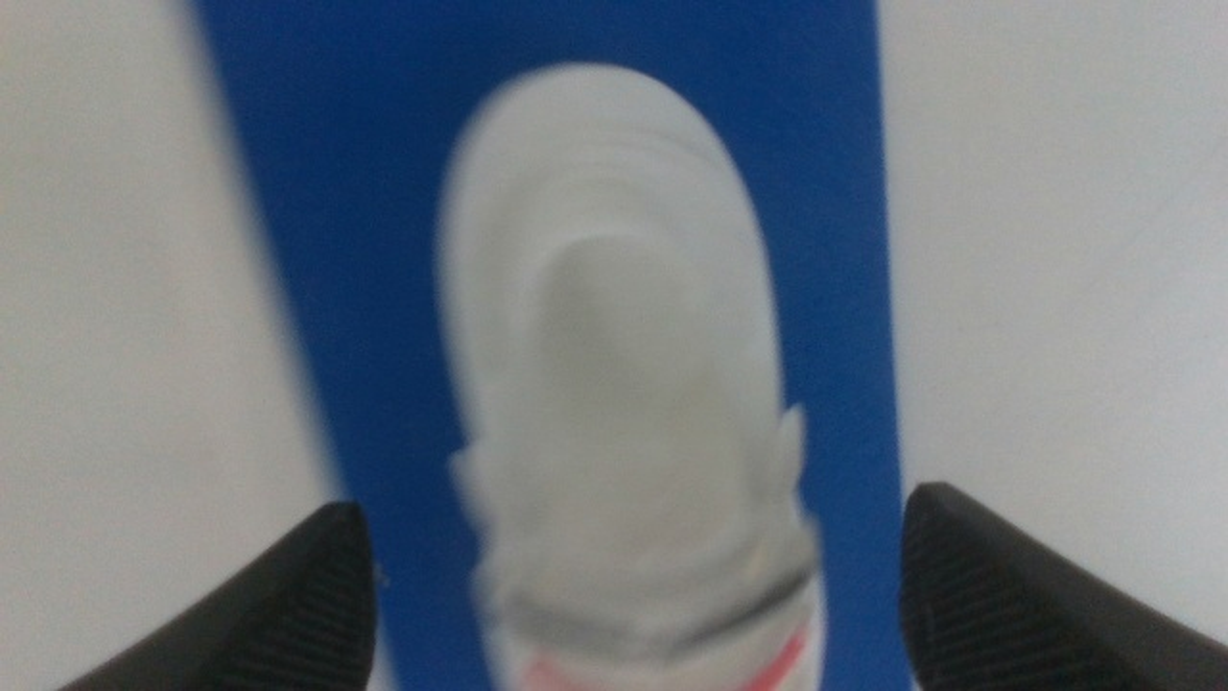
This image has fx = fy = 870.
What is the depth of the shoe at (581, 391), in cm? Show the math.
Physical size ≈ 5.8 cm
Edges: (461, 407), (780, 365)
Size in the image = √((780 − 461)² + (407 − 365)²) = 322 px
Depth = focal length × physical size / size in the image = 870 × 5.8 / 322 = 15.7 cm
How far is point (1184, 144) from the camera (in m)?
0.14
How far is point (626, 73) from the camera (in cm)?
14.2
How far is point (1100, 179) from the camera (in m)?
0.14
